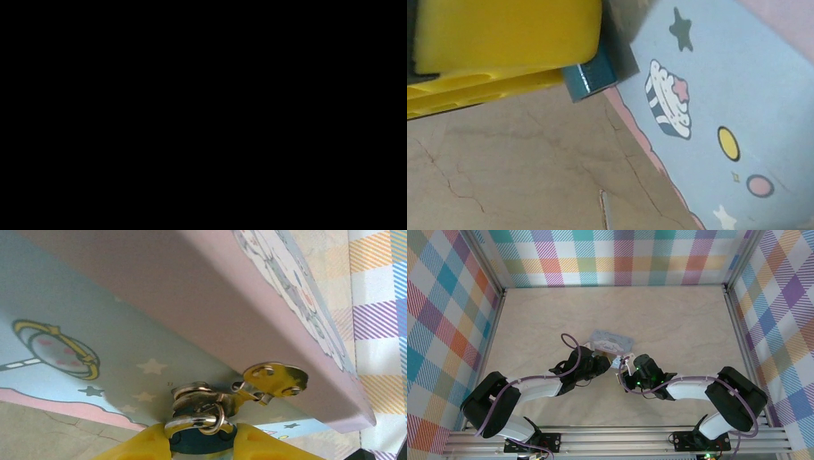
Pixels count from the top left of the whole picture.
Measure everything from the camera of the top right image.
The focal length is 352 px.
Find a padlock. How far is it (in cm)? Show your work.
Location: (594, 77)
Edge pixels: (564, 82), (610, 61)
Apparent size = √((610 − 564)² + (82 − 61)²) = 51 px
Actual size ≈ 1.2 cm
Distance from the camera = focal length × actual size / apparent size = 352 × 1.2 / 51 = 8.3 cm
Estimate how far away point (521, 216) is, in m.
0.162
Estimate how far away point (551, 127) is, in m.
0.175
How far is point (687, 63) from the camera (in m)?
0.060
